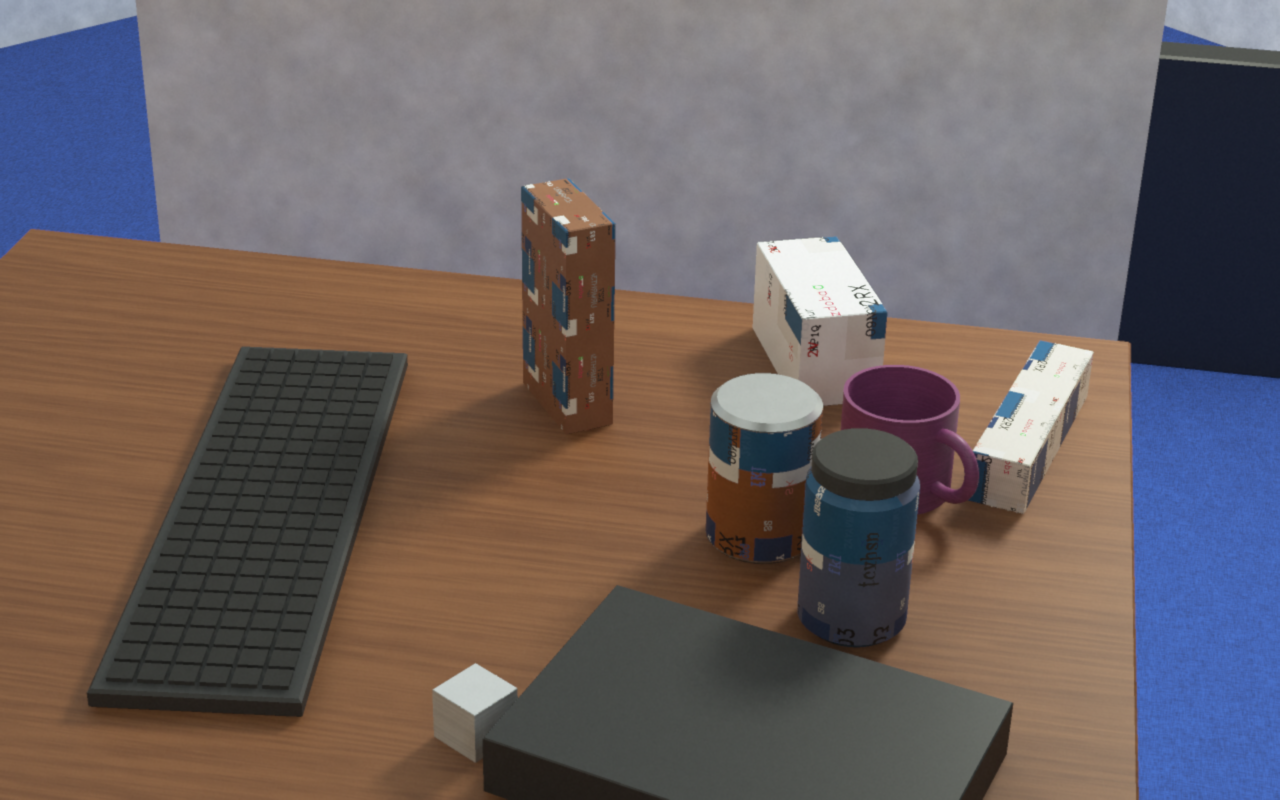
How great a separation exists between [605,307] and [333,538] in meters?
0.265

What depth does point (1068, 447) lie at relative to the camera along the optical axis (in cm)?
157.6

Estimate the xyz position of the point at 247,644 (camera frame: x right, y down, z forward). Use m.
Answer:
(-0.242, 0.151, 1.321)

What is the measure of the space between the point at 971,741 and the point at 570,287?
0.472 m

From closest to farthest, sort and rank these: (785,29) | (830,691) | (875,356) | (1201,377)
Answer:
(830,691) < (875,356) < (785,29) < (1201,377)

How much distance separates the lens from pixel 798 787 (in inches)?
46.43

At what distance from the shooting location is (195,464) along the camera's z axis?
59.32 inches

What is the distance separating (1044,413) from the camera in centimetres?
153.8

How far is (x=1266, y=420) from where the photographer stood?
3.368 metres

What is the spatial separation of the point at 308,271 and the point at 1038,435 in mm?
645

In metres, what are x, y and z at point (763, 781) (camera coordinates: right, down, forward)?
(0.068, 0.211, 1.183)

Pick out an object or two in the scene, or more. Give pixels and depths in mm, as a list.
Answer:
- keyboard (256, 538): 1422 mm
- box (568, 304): 1524 mm

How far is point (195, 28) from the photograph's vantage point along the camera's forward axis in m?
2.062

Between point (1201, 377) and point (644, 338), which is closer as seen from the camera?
point (644, 338)

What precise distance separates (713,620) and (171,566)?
0.360 metres

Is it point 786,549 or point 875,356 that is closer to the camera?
point 786,549

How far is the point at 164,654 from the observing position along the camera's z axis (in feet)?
4.300

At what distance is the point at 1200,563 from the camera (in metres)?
3.018
